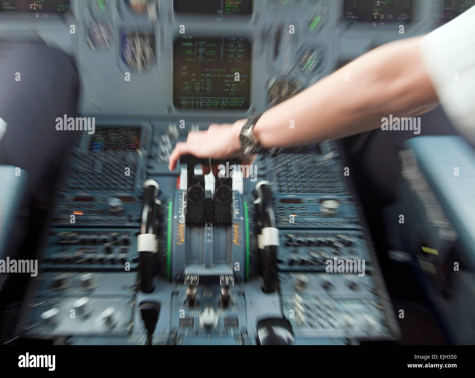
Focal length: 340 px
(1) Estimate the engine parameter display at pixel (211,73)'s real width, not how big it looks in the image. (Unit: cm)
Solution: 15.7
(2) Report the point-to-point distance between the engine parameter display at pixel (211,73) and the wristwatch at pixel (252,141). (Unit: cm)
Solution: 30.8
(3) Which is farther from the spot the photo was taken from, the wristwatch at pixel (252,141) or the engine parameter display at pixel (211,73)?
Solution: engine parameter display
